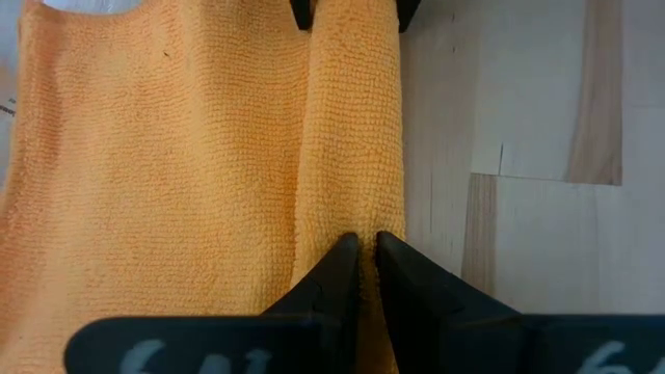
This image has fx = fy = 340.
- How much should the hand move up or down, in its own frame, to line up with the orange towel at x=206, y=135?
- 3.2cm up
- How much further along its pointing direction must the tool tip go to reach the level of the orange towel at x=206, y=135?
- 3.0cm
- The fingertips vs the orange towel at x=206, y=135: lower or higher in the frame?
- lower
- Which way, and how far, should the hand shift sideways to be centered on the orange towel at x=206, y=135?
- 5.9cm to the left
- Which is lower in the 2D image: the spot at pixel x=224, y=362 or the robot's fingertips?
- the spot at pixel x=224, y=362
